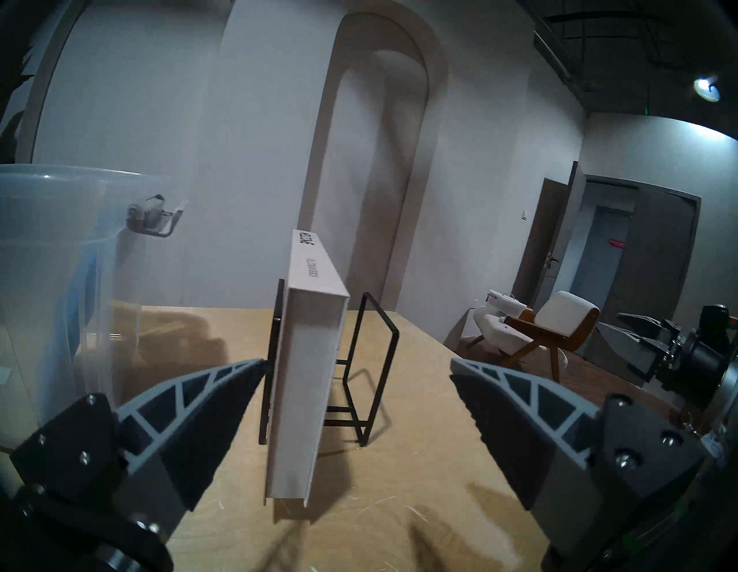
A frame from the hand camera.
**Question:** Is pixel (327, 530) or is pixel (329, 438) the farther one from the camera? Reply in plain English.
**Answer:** Looks like pixel (329, 438).

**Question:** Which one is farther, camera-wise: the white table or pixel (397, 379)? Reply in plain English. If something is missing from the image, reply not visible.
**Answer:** not visible

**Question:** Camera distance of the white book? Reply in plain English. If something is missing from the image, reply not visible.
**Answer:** Its depth is about 6.0 inches.

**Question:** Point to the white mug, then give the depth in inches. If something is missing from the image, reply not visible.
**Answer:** not visible

